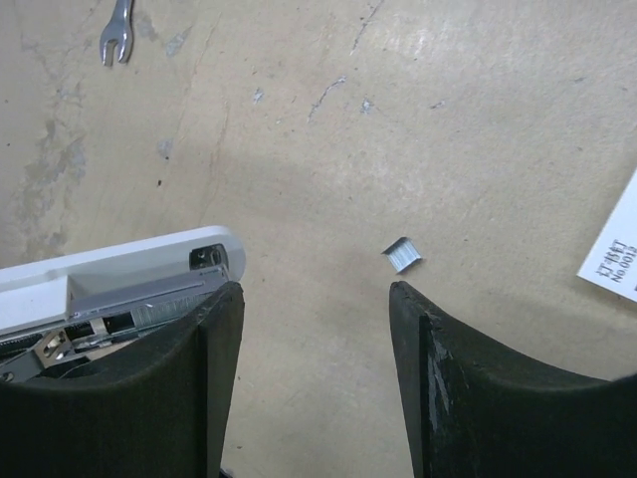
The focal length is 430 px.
the stapler at x=80, y=274 range from camera (centimeters): 14.4
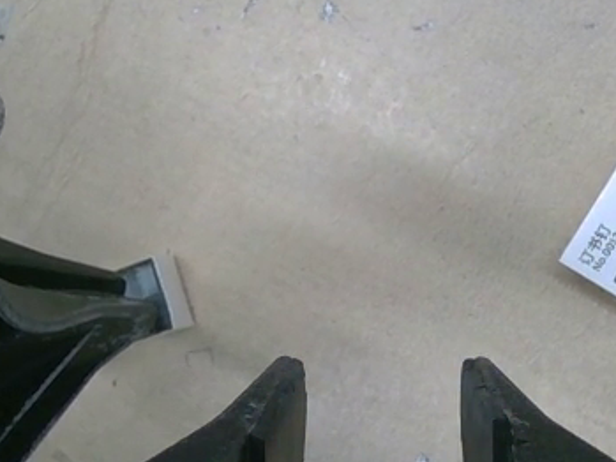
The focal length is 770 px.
pixel x=371, y=214 range from camera (centimeters): 27.5
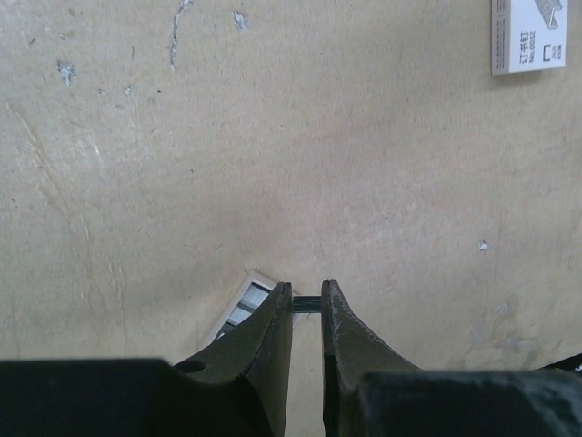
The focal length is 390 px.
the white box at x=527, y=36 range from camera (centimeters): 16.6
